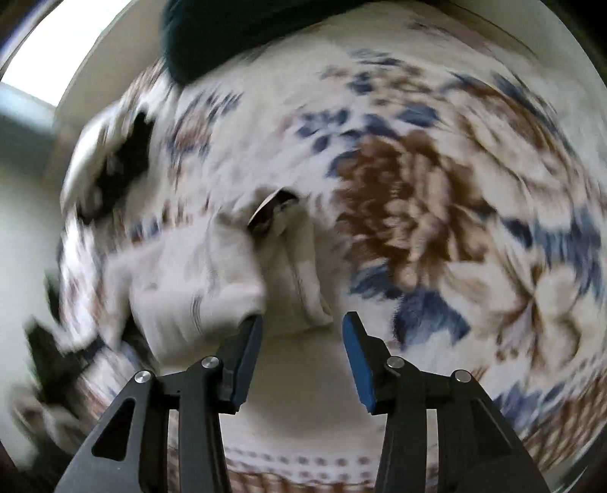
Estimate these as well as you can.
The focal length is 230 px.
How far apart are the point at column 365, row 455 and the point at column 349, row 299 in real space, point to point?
About 149 mm.
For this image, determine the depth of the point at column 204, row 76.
About 423 mm.
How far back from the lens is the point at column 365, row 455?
About 150 mm.
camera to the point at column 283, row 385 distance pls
About 195 mm.
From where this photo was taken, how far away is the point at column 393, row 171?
About 205 mm.
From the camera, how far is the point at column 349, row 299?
About 192 mm.
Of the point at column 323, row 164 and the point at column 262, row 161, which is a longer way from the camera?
The point at column 262, row 161.
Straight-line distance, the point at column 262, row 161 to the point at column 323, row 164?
About 83 mm.
